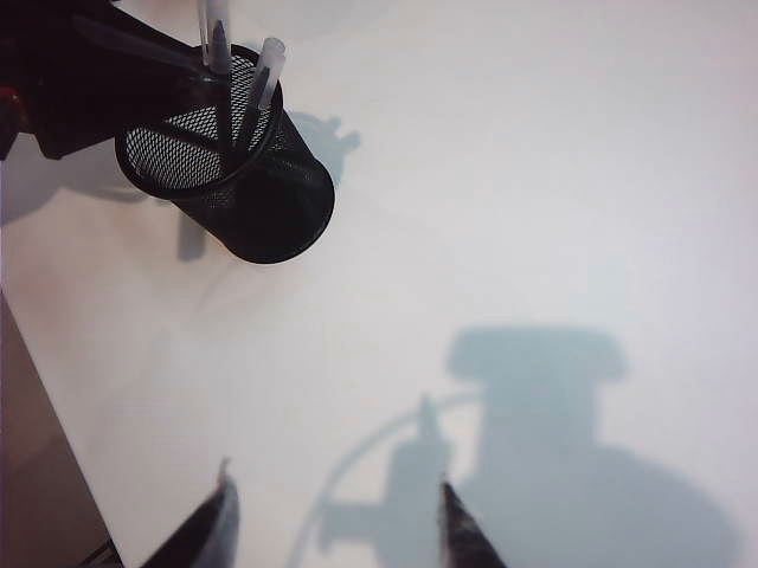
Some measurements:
The lateral shift required before the jaws line up with the pen container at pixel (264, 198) is 2.3 in to the left.
The axial distance from the jaws to the pen container is 7.8 in.
